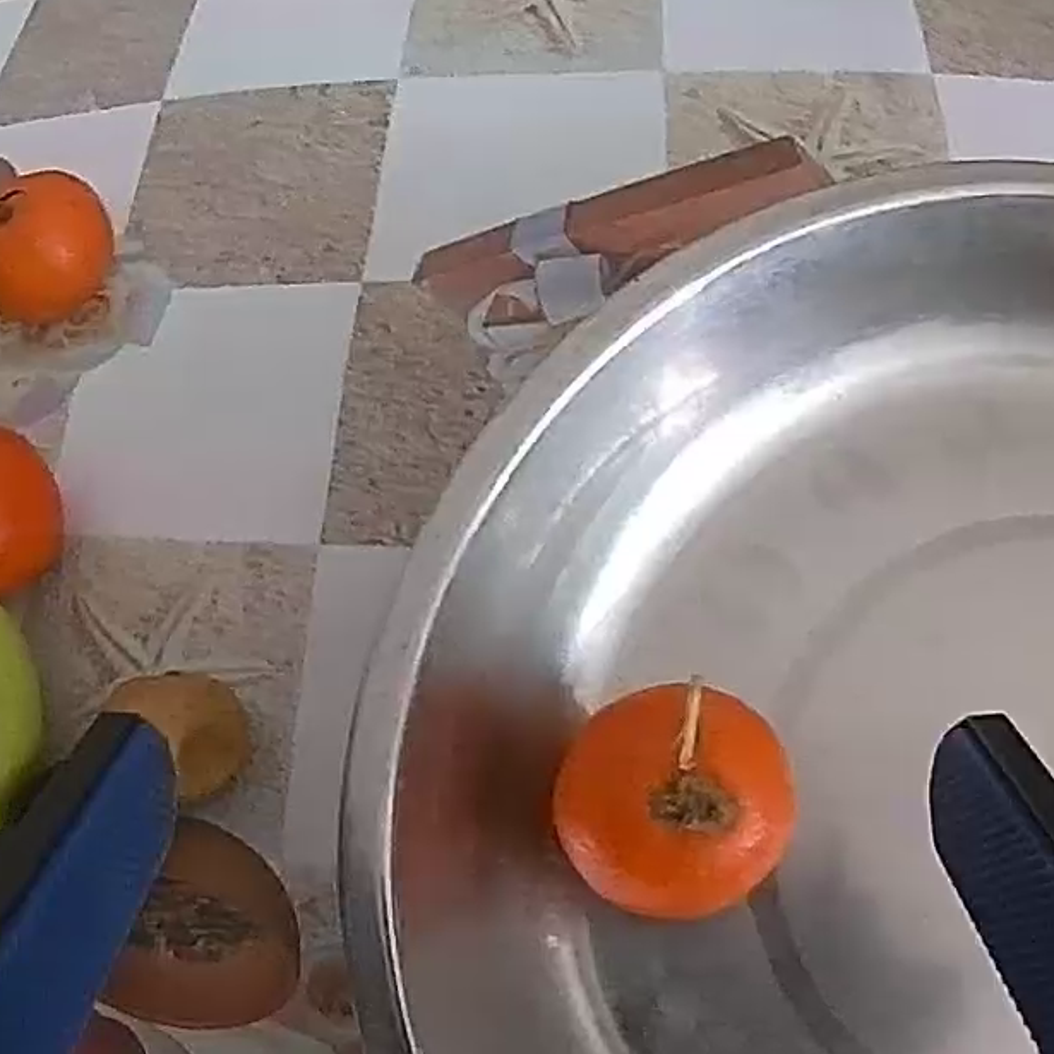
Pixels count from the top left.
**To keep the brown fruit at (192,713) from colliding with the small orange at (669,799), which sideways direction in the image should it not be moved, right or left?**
right

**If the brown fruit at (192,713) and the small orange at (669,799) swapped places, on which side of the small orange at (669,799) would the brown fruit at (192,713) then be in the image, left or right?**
right

